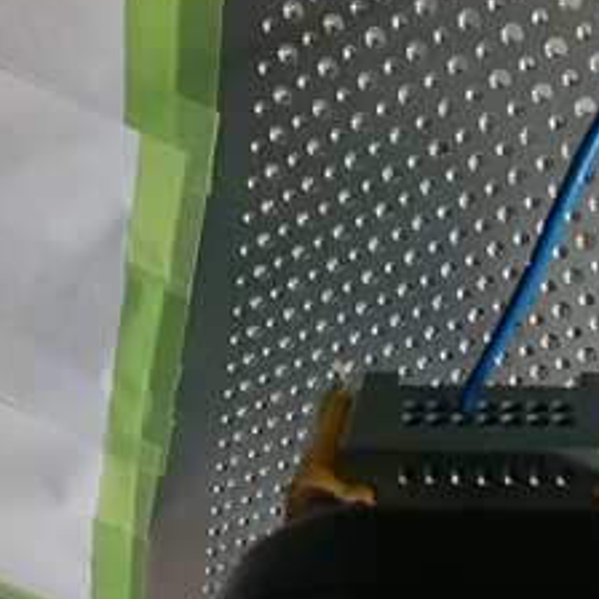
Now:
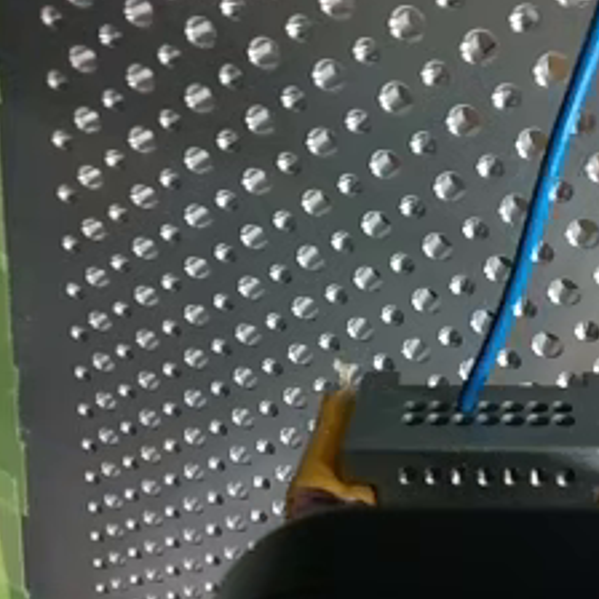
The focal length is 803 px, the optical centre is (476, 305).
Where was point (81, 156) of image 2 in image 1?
[261, 226]
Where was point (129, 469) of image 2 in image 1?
[255, 435]
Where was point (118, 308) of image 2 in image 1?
[269, 322]
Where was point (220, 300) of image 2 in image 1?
[341, 316]
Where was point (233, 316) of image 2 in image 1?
[351, 327]
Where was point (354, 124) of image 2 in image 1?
[442, 212]
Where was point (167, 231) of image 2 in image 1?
[311, 272]
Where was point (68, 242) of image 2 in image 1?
[240, 279]
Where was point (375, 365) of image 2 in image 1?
[442, 356]
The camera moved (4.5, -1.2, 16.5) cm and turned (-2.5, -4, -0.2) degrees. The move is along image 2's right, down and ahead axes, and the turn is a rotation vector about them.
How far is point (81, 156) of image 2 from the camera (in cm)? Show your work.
In image 1: (261, 226)
Lens distortion: small
Corrected for the turn = (261, 226) rotated by (2.5, 4, 0.2) degrees = (319, 191)
Disparity in x = 319 - 81 = 238 px
Pixels from centre = 319 - 476 = -157 px
Depth = (focal length * move right - pixels from centre * move ahead) / disparity = (803 * 4.5 - (-157) * 16.5) / 238 = (3613.5 - (-2590.5)) / 238 = 6204 / 238 = 26.1 cm
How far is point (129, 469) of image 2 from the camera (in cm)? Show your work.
In image 1: (255, 435)
Lens distortion: small
Corrected for the turn = (255, 435) rotated by (2.5, 4, 0.2) degrees = (315, 397)
Disparity in x = 315 - 129 = 186 px
Pixels from centre = 315 - 476 = -161 px
Depth = (focal length * move right - pixels from centre * move ahead) / disparity = (803 * 4.5 - (-161) * 16.5) / 186 = (3613.5 - (-2656.5)) / 186 = 6270 / 186 = 33.7 cm
